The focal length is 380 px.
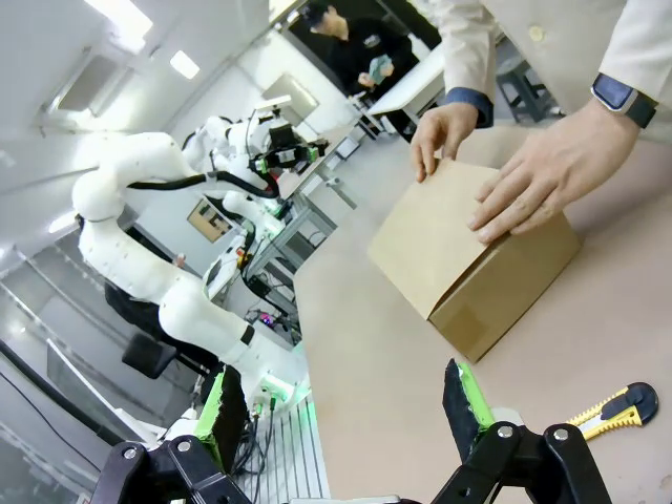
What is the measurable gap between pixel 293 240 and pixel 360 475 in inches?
85.57

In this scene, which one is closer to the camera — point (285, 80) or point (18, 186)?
point (18, 186)

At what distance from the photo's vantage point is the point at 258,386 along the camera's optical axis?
0.89m

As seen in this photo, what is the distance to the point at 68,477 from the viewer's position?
196.3 cm

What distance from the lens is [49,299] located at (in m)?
3.00

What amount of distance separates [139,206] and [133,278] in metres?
5.43

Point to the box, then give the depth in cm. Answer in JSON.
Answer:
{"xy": [436, 252], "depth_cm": 41.4}

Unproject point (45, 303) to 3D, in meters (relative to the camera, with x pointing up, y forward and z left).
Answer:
(-0.407, 2.913, 2.770)

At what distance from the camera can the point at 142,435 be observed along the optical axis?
79.7 centimetres

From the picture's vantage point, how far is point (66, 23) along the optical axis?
4.869 ft

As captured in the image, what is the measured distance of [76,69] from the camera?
194.6 centimetres

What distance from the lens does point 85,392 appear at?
0.74m

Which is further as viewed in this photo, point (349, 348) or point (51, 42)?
point (51, 42)

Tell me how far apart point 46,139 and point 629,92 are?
128.02 inches

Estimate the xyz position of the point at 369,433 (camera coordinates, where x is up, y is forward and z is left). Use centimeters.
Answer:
(-21.4, 44.6, -4.2)

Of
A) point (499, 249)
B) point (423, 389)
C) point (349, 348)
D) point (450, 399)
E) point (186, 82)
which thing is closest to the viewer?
point (450, 399)

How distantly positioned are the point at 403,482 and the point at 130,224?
6.16m

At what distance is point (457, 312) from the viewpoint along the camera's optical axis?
1.216ft
